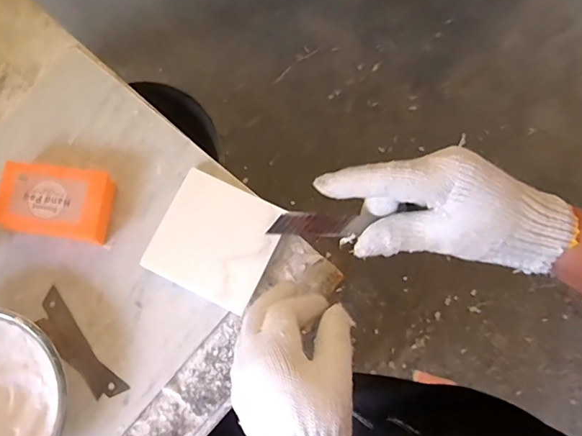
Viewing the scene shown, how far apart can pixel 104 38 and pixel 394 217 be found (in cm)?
137.9

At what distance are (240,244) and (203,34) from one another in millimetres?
1232

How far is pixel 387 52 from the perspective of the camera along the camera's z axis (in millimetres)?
1439

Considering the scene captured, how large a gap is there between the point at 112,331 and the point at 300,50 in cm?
124.5

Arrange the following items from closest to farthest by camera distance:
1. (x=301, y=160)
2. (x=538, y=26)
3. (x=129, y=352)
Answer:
1. (x=129, y=352)
2. (x=301, y=160)
3. (x=538, y=26)

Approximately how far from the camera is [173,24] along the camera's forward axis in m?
1.44

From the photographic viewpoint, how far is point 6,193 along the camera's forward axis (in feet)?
1.19

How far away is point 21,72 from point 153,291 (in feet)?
0.89

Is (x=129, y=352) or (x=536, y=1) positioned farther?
(x=536, y=1)

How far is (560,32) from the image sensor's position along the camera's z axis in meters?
1.63

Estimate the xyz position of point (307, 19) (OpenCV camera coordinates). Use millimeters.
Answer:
(43, -598, 1414)

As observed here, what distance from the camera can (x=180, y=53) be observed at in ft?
4.70

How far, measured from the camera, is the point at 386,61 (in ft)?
4.70

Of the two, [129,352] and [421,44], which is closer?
[129,352]

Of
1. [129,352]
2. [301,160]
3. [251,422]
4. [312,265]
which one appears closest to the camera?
[251,422]

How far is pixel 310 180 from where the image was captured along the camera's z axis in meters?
1.38

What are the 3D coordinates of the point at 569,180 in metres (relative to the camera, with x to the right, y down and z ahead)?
(0.817, -0.107, 1.493)

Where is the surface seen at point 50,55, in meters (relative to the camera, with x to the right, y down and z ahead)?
(-0.249, -0.168, 0.444)

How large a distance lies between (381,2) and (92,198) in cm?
136.4

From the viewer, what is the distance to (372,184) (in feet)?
1.03

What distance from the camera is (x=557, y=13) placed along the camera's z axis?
1.67 m

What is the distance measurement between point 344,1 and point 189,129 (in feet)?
2.48

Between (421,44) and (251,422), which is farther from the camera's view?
(421,44)
